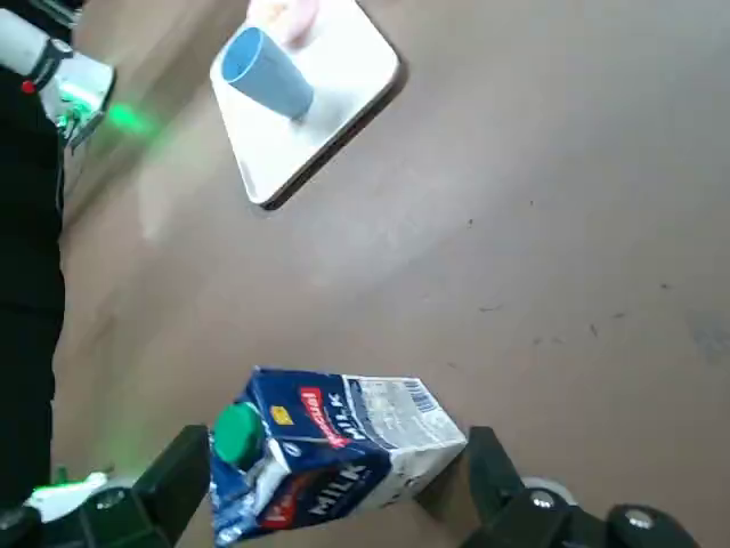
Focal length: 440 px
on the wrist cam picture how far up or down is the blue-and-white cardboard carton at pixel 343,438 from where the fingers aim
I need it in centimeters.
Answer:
down by 5.2 centimeters
